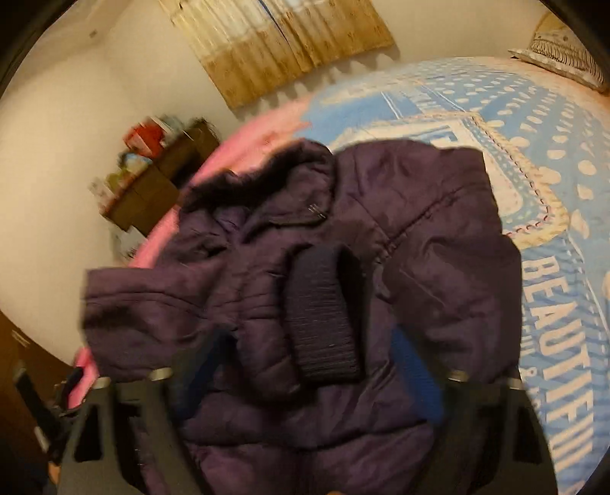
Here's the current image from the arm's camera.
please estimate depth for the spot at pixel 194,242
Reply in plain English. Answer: Somewhere near 0.278m.
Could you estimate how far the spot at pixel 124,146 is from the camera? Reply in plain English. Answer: 1.513m from the camera.
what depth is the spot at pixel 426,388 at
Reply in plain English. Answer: Somewhere near 0.068m.
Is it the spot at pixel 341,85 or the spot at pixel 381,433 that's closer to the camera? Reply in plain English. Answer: That's the spot at pixel 381,433.
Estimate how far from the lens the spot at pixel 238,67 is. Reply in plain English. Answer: Depth: 1.373m.
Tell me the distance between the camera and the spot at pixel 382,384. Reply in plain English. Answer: Approximately 0.108m.
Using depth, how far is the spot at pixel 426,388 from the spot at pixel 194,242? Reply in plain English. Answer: Around 0.290m, point to point.
